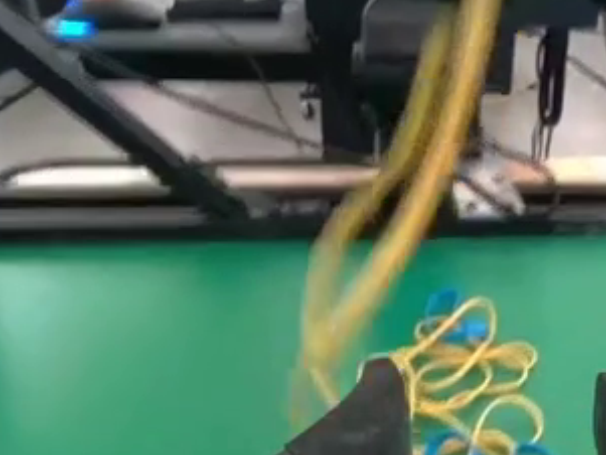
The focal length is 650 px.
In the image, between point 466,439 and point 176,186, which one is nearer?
point 466,439

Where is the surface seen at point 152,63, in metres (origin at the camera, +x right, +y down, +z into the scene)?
(-0.177, -0.198, 0.873)

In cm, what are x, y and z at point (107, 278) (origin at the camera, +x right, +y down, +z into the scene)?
(-12.6, 3.6, 47.0)

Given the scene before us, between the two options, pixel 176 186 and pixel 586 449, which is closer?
pixel 586 449

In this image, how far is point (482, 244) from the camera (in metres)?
0.480

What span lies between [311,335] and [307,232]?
0.124 m

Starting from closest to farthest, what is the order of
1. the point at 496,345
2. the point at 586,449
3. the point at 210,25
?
the point at 586,449 → the point at 496,345 → the point at 210,25

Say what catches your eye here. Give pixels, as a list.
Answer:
- yellow rubber band (395, 180)

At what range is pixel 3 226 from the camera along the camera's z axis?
0.519 metres

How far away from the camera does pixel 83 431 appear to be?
0.337 metres

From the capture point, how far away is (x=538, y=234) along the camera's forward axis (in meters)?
0.486

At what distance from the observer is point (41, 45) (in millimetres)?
466

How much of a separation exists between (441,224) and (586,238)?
0.376ft

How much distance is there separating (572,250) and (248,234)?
0.242 meters

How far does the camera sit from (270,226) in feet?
1.632

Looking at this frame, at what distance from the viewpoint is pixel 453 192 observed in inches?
19.88

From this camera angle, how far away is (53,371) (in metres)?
0.384

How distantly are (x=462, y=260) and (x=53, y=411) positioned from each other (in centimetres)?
26.9
